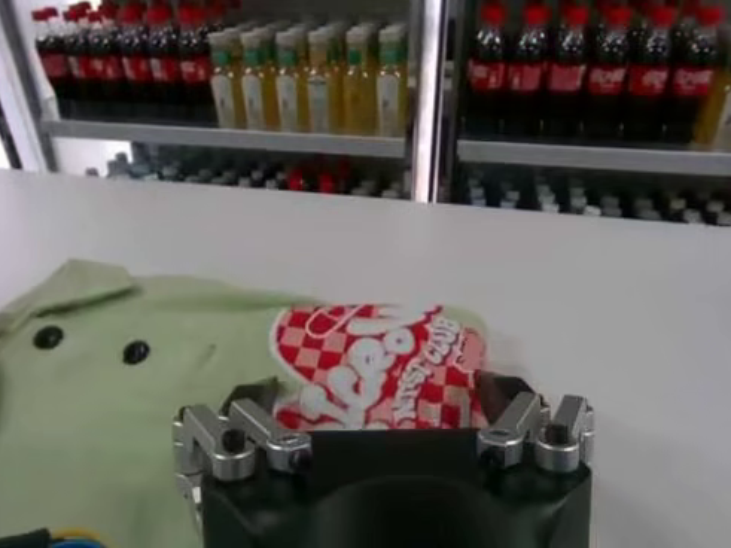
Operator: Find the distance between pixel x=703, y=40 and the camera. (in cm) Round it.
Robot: It's 82 cm away.
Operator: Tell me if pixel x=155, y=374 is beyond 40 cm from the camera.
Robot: Nope.
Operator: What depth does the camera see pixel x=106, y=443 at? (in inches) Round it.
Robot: Looks like 10 in.
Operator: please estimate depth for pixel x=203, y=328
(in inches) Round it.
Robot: Its depth is about 13 in.
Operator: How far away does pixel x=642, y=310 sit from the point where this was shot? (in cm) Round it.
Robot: 34 cm, roughly.
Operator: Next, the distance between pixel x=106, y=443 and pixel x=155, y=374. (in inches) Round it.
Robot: roughly 2 in
